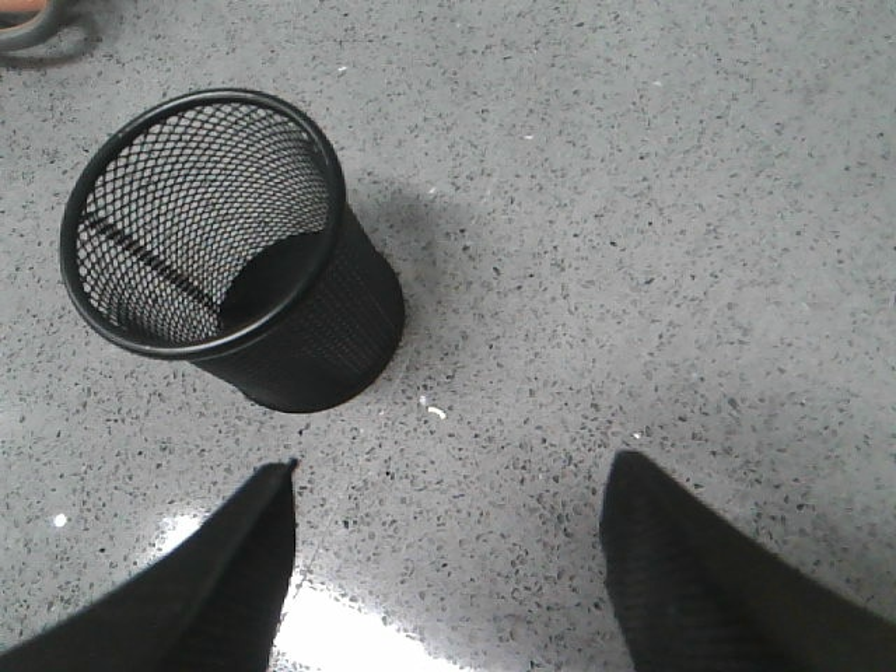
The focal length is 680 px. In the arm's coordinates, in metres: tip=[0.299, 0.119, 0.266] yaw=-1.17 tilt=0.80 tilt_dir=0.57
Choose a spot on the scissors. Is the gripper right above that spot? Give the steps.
Scissors: pixel (23, 28)
Spot straight below the gripper: (525, 570)
Error right in the picture ≈ -0.235 m
Error up in the picture ≈ 0.271 m
Picture right, in the arm's axes = (cos(yaw), sin(yaw)) = (cos(-1.17), sin(-1.17)) = (0.390, -0.921)
Picture up, in the arm's axes = (-sin(yaw), cos(yaw)) = (0.921, 0.390)
Move = error right × picture right + error up × picture up = -0.235 × (0.390, -0.921) + 0.271 × (0.921, 0.390) = (0.158, 0.322) m
Target = tip + move = (0.299, 0.119) + (0.158, 0.322) = (0.457, 0.441) m
Length of the move = √(0.158² + 0.322²) = 0.359 m
Lined up (within 0.02 m)? 0.359 ≥ 0.02, so no
